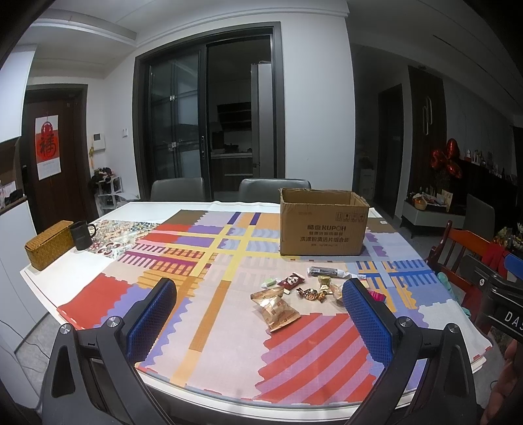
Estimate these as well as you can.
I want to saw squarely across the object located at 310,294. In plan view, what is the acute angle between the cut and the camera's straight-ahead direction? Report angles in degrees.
~11°

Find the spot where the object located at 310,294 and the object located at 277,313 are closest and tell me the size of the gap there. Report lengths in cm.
~3.8 centimetres

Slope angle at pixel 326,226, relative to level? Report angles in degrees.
~88°

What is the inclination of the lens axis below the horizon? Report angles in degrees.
~21°

